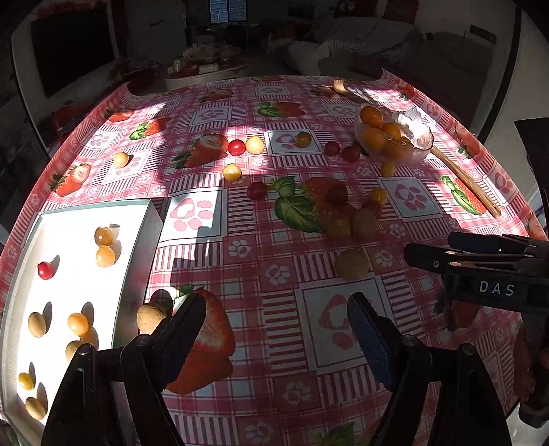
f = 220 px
| pixel (x=315, y=361) depth | 131 millimeters |
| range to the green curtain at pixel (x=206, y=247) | no green curtain in this image |
| tan fruit position in the image | (x=150, y=317) |
